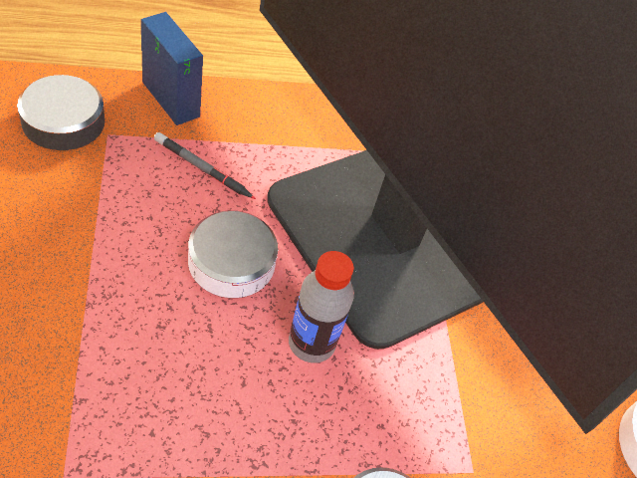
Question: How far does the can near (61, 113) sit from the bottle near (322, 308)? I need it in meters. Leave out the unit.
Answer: 0.363

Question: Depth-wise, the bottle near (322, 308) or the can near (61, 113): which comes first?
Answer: bottle

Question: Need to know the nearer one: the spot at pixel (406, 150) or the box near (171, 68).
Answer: spot at pixel (406, 150)

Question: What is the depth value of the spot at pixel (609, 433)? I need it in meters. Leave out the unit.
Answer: 0.728

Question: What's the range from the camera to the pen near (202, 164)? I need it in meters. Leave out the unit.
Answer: 0.831

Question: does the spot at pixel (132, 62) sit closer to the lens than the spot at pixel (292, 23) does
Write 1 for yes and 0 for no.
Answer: 0

